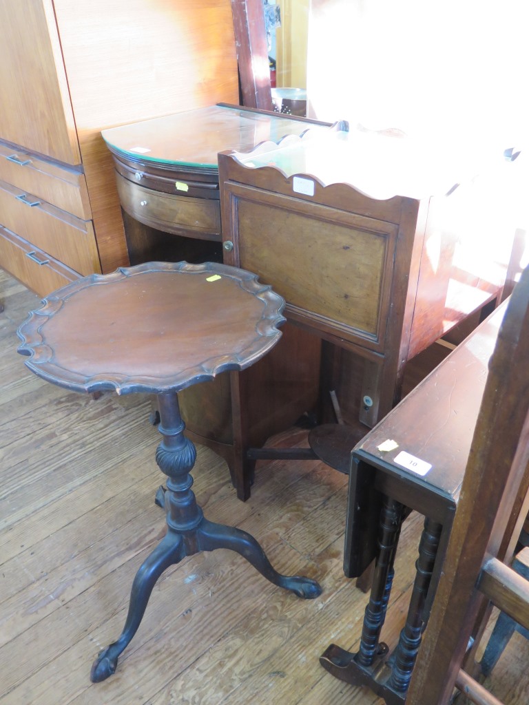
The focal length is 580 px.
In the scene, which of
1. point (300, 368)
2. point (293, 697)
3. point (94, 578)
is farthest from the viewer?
point (300, 368)

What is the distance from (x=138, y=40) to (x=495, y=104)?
107cm

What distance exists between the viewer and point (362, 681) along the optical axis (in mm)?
1246

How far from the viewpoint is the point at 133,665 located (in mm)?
1333

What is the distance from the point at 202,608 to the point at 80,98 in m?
1.47

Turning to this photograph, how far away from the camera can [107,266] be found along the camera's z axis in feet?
6.47

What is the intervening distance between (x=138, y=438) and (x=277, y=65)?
1575 mm

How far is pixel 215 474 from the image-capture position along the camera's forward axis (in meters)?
1.88

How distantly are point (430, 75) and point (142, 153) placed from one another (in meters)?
0.81

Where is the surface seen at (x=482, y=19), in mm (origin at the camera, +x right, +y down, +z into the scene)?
(539, -823, 1432)

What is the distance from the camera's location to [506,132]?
1.48 meters

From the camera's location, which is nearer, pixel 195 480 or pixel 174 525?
pixel 174 525

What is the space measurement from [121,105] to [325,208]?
0.97 m

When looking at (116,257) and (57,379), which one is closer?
(57,379)

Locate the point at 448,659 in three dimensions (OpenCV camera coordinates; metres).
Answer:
(0.23, 0.38, 0.71)

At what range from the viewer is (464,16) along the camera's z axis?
146 cm

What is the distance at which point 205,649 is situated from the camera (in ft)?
4.48

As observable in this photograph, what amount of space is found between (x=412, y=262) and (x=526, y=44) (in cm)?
71

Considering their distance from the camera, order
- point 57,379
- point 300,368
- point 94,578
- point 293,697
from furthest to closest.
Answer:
1. point 300,368
2. point 94,578
3. point 293,697
4. point 57,379

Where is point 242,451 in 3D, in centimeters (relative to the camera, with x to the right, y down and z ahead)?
(-6, 29, 171)

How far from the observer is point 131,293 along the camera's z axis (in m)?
1.33

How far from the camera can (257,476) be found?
1868 millimetres

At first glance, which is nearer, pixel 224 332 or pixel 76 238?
pixel 224 332
